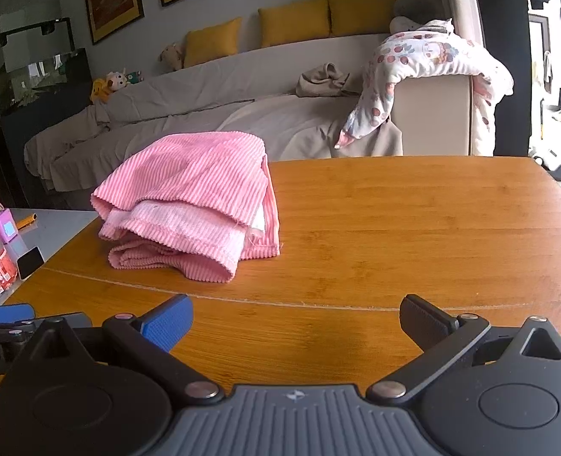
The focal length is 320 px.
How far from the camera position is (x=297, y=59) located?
4.678ft

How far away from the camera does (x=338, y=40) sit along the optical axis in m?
1.314

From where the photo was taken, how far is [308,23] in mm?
1405

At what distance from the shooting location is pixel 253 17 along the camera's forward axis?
5.125 feet

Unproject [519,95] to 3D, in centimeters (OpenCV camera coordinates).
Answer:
(100.8, -56.2, 98.2)

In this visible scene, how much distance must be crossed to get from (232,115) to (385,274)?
3.555 feet

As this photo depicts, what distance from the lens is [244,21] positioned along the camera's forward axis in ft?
5.220

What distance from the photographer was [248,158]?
0.296m

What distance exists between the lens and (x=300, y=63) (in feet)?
4.663

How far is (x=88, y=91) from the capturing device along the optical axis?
2218mm

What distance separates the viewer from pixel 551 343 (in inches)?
2.29

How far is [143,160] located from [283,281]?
18.6cm

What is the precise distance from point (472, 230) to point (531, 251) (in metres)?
0.054

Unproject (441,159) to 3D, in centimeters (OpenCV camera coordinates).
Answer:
(20.0, -8.5, 35.5)

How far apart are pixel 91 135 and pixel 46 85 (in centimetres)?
83.3

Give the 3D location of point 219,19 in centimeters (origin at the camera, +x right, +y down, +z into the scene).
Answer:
(-39.1, -127.7, 163.5)

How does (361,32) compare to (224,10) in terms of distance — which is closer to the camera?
(361,32)

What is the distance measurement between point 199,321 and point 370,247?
13.5 centimetres

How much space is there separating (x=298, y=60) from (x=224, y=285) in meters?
1.483

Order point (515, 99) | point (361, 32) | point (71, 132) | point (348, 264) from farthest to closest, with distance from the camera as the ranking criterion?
point (71, 132)
point (361, 32)
point (515, 99)
point (348, 264)

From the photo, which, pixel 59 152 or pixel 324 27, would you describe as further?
pixel 59 152

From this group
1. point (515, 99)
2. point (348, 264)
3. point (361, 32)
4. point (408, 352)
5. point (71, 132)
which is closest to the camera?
point (408, 352)

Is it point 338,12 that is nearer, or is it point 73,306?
point 73,306
